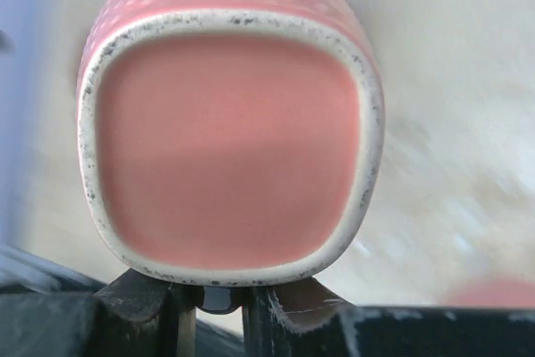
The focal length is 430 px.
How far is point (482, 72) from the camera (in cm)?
30.2
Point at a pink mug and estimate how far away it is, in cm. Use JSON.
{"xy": [232, 97], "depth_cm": 7.3}
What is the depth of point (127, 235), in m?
0.081
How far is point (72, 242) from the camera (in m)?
0.598
